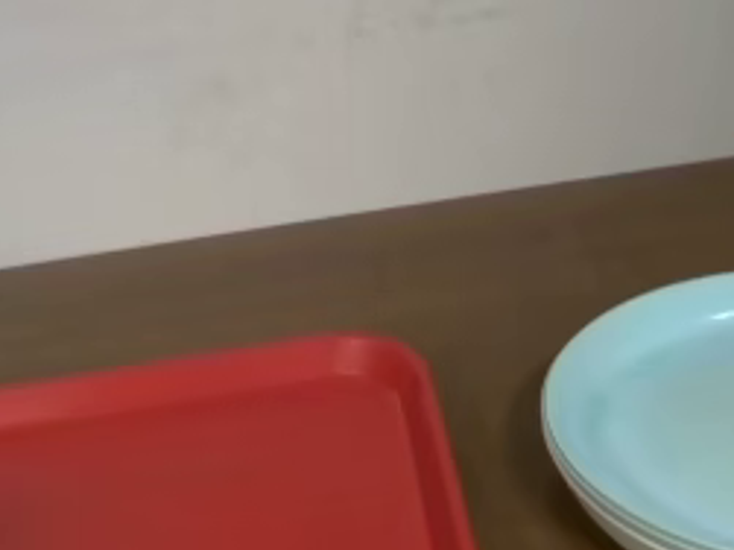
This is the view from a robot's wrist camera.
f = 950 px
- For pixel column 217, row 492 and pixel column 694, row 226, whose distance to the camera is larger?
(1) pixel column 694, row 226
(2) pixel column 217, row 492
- (1)
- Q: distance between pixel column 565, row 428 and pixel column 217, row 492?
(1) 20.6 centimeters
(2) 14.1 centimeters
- (2)
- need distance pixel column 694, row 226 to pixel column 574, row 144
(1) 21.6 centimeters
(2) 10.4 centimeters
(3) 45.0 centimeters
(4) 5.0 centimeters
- (2)
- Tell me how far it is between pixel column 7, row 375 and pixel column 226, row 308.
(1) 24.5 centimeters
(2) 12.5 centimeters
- (2)
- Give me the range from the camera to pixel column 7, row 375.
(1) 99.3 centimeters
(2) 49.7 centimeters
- (2)
